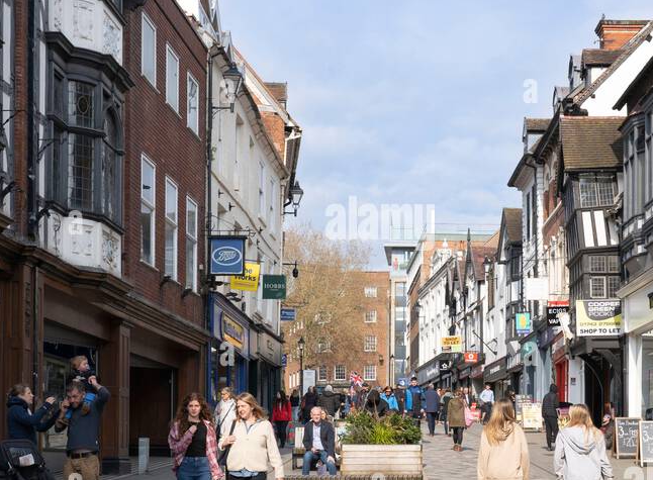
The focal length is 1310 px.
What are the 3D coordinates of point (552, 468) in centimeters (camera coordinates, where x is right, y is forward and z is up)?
(516, 2971, -522)

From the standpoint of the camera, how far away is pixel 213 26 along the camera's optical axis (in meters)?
41.4

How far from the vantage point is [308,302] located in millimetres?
67599

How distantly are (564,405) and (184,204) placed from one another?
1557 cm

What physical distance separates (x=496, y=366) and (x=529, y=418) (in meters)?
23.9

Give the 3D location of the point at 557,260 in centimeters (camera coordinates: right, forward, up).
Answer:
(885, 4999, -77)

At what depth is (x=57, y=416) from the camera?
46.7 feet

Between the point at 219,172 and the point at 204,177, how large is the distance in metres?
2.90

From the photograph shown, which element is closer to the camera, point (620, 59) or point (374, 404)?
point (374, 404)

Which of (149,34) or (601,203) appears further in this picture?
(601,203)

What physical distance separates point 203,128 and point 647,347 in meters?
14.1

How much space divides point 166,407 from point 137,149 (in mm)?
8202

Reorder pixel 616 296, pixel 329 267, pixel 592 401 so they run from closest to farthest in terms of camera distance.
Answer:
pixel 616 296, pixel 592 401, pixel 329 267

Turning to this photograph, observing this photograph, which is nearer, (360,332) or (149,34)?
(149,34)

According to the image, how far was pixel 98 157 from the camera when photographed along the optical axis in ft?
74.7

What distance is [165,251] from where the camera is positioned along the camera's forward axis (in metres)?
30.5

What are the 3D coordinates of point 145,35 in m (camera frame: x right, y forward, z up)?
(-3.93, 28.80, 4.43)

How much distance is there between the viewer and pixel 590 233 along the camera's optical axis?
41364mm

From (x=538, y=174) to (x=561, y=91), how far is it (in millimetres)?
5104

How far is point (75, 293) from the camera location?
75.1ft

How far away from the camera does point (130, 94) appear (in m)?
26.9

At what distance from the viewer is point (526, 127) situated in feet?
191

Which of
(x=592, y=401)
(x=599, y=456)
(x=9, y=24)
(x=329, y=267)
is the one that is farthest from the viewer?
(x=329, y=267)
